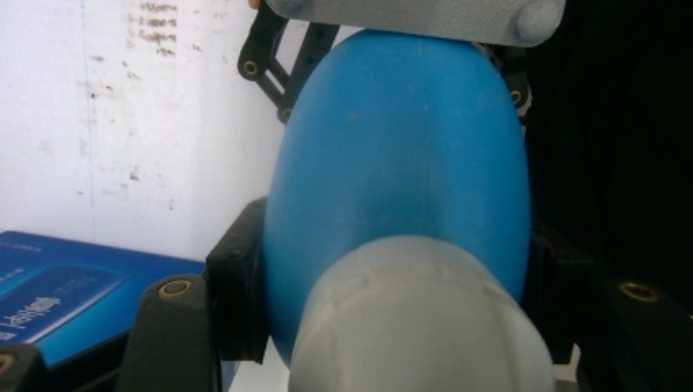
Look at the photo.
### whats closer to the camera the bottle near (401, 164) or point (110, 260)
bottle near (401, 164)

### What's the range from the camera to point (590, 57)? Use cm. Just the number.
35.5

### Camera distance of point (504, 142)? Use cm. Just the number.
7.6

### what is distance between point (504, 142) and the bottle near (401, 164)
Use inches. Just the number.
1.0

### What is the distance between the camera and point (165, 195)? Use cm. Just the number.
33.1

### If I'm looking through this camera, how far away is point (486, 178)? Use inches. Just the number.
2.9

